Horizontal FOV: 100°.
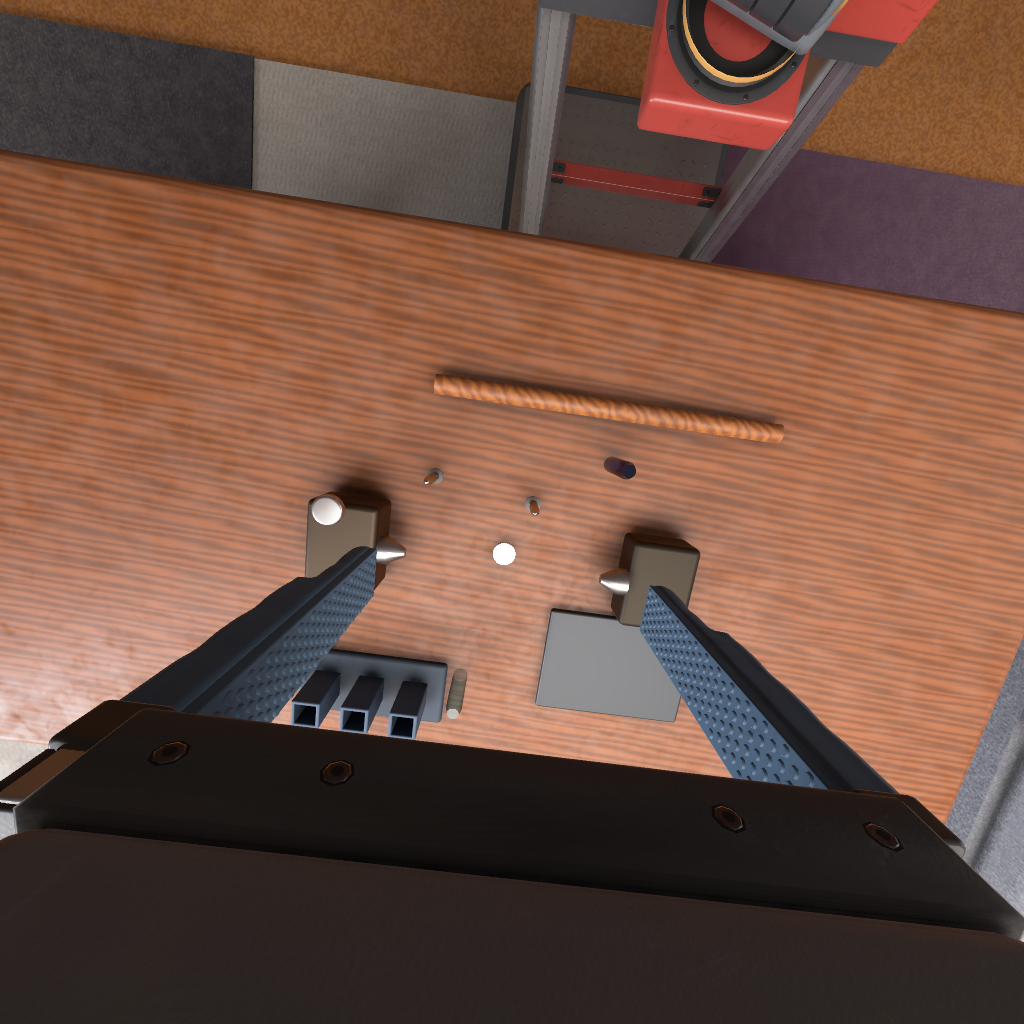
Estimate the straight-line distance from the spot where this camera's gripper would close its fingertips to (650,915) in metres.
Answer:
0.157

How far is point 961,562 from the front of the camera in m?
0.627

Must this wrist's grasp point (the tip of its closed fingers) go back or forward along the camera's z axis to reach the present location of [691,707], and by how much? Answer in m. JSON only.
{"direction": "back", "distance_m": 0.056}

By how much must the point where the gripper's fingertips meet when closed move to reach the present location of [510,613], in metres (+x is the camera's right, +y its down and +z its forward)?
(-0.002, 0.114, 0.435)

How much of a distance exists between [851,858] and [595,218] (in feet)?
4.325

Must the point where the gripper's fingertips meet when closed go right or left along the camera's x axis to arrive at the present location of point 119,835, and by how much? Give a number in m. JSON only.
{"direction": "left", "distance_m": 0.047}

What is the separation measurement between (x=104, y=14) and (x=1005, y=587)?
2.398 metres

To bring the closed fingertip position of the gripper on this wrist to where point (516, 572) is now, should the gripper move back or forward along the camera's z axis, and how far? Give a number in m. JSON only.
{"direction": "forward", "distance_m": 0.422}

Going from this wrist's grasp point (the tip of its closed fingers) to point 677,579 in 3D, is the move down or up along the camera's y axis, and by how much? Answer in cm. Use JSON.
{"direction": "down", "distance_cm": 5.2}

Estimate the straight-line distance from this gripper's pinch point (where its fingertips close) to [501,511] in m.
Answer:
0.406

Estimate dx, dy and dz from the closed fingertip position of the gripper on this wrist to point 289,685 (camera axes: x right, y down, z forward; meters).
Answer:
(-0.064, 0.013, -0.080)

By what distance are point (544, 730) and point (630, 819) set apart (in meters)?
0.689

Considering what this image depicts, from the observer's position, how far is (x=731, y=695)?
12.7 centimetres

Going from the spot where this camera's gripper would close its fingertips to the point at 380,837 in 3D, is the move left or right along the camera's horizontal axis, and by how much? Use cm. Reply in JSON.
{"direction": "left", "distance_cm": 1.6}

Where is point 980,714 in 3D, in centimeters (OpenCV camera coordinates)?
(73.9, 31.9, 67.8)

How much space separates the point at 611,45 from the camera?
46.53 inches

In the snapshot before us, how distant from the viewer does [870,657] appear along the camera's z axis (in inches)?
25.88

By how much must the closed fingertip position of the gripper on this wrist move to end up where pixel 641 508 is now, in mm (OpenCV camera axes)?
(184, -42, 404)

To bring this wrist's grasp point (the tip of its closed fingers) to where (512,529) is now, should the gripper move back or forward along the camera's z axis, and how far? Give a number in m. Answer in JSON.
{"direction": "forward", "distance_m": 0.409}

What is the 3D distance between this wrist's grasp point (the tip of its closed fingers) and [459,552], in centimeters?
42.3
